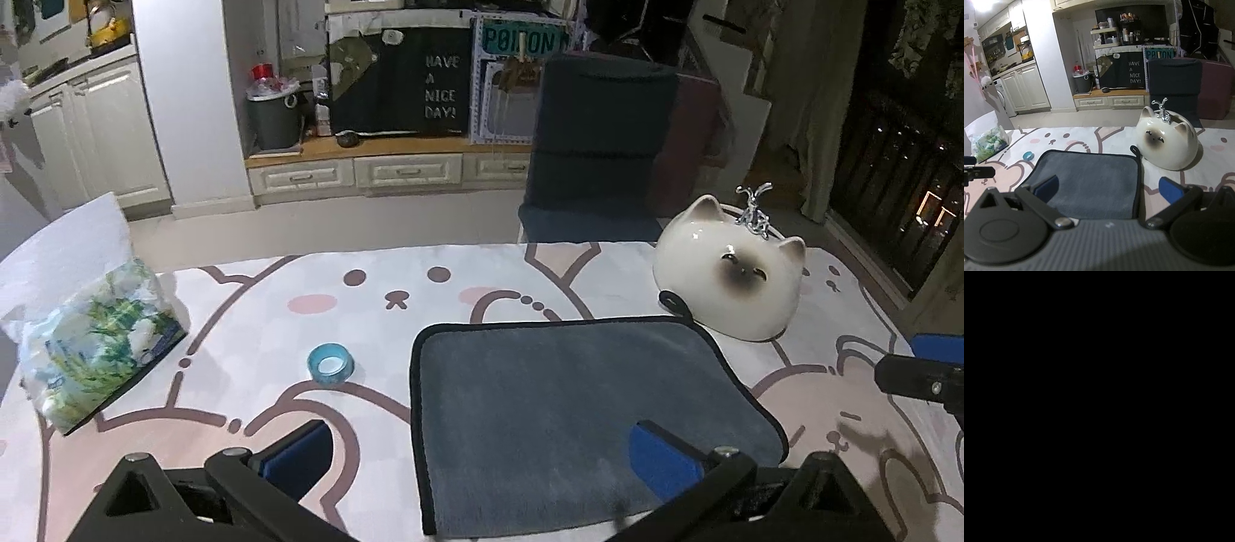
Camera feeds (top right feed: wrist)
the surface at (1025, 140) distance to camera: 57.4 cm
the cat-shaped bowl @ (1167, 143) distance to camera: 31.0 cm
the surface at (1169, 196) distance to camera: 10.5 cm
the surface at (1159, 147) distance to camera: 32.5 cm
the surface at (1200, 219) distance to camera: 4.7 cm
